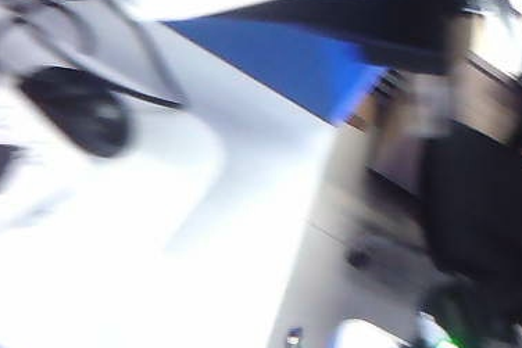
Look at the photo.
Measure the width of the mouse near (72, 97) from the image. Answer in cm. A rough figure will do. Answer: The mouse near (72, 97): about 6 centimetres.
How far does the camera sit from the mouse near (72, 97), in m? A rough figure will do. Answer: It's roughly 0.53 metres from the lens.
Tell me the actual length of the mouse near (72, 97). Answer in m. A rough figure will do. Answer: around 0.10 metres
